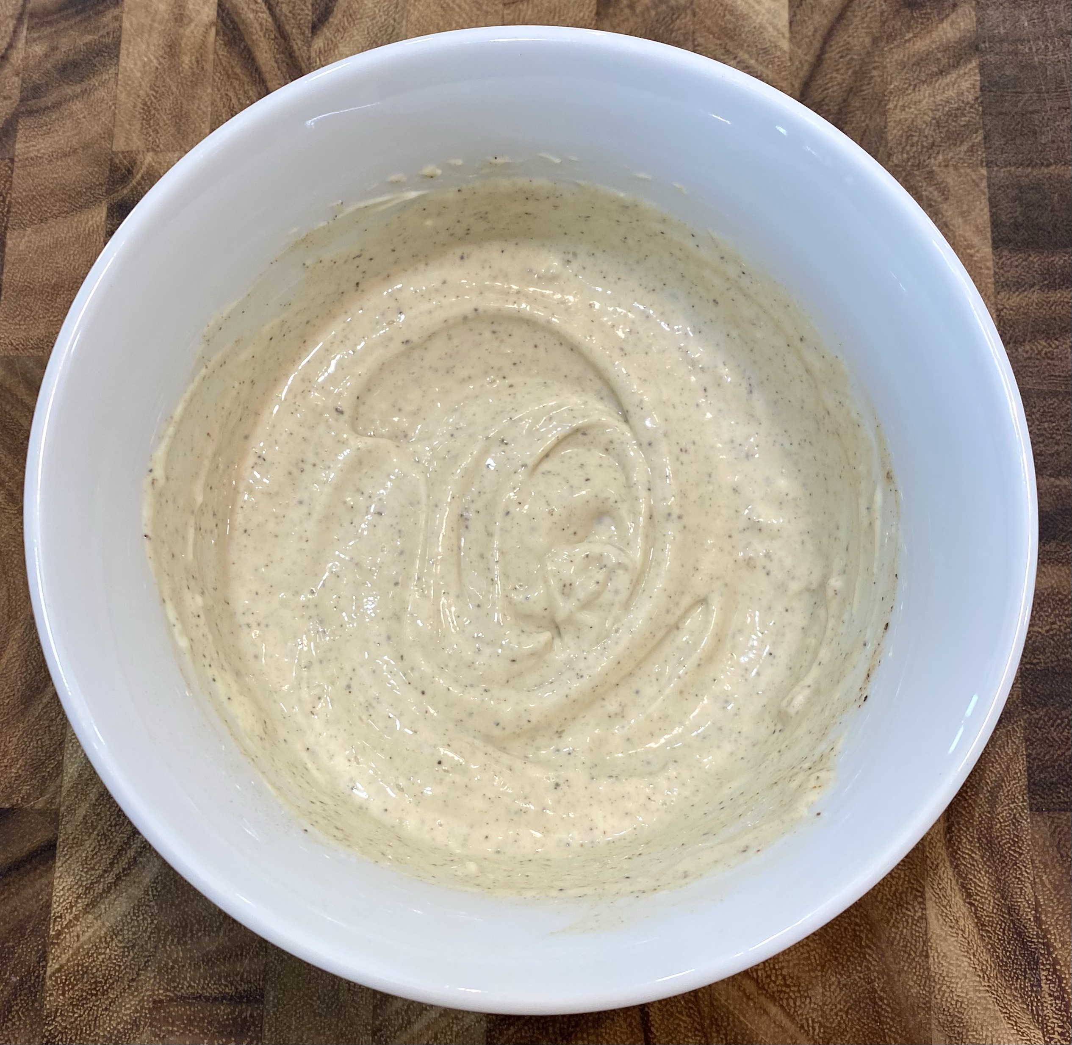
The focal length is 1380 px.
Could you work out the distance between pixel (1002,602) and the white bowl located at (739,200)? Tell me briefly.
Just about 7.9 cm.

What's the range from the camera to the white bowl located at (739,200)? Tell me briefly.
23.2 cm from the camera.

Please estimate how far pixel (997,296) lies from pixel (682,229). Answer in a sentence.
My estimate is 5.9 cm.

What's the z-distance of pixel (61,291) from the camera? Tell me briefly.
25.2 cm from the camera.

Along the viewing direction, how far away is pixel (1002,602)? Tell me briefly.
Close to 21.0 cm.

